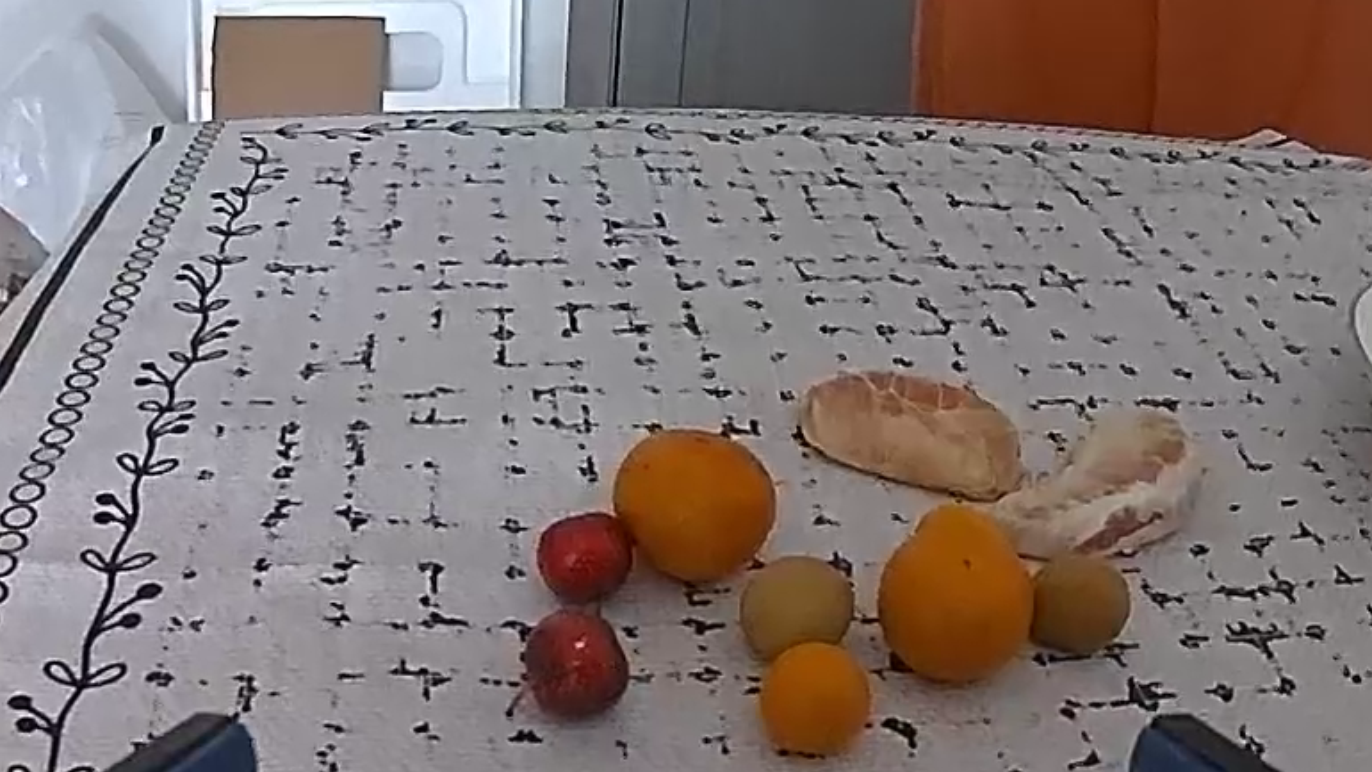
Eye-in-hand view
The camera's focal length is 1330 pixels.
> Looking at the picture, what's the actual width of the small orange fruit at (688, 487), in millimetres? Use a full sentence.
The breadth of the small orange fruit at (688, 487) is about 41 millimetres.
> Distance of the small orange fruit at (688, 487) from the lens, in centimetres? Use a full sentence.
The estimated depth of the small orange fruit at (688, 487) from the camera is 33.0 centimetres.
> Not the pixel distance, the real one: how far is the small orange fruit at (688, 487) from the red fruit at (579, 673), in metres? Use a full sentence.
The small orange fruit at (688, 487) and the red fruit at (579, 673) sit about 0.061 metres from each other.
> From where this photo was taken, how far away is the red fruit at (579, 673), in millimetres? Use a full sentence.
The distance between the lens and the red fruit at (579, 673) is 290 millimetres.
